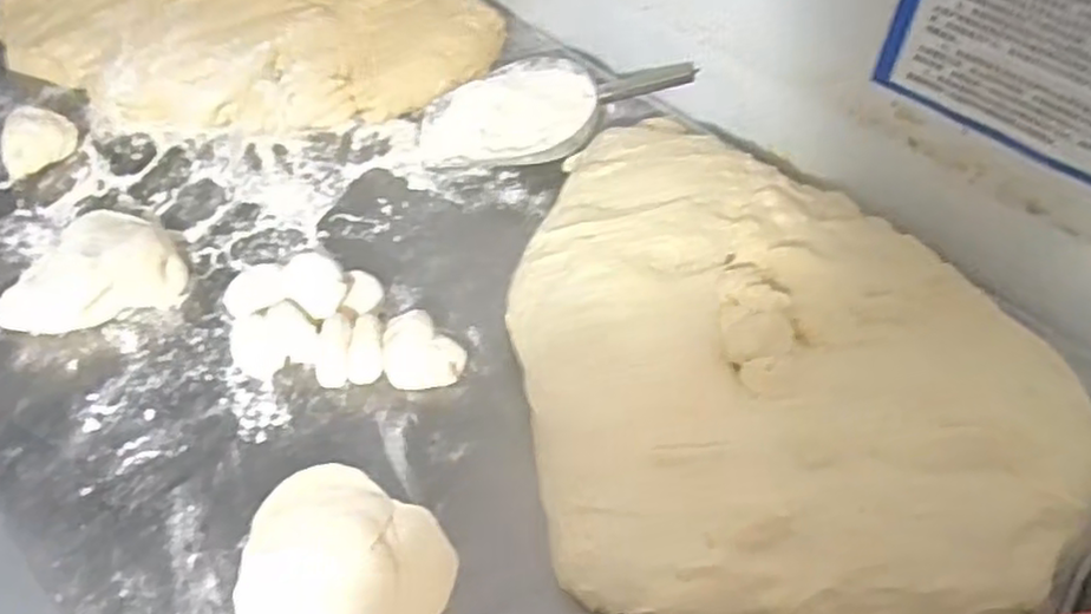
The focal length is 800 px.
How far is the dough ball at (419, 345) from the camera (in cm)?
74.2
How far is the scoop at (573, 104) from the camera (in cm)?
92.4
